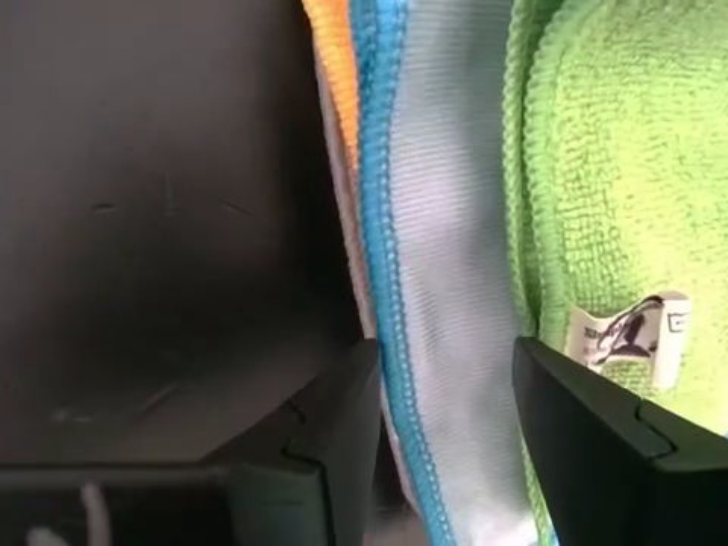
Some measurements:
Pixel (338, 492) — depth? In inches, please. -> approx. 2.6 in
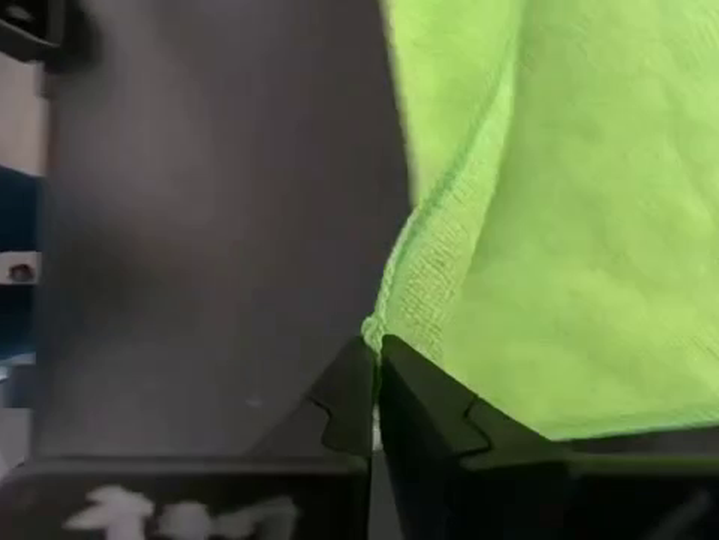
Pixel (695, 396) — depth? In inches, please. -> approx. 5.8 in
